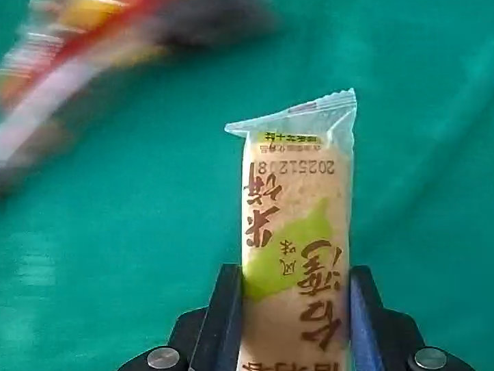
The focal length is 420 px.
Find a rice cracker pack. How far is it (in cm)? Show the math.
Pixel: (296, 258)
Edges: (241, 258), (349, 256)
Span in pixels = sqrt((349 - 241)**2 + (258 - 256)**2) = 108 px
Actual span ~ 2.9 cm
Distance = focal length * actual span / span in pixels = 420 * 2.9 / 108 = 11.3 cm
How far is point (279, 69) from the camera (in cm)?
18.9
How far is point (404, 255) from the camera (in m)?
0.150
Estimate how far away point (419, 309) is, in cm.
14.2
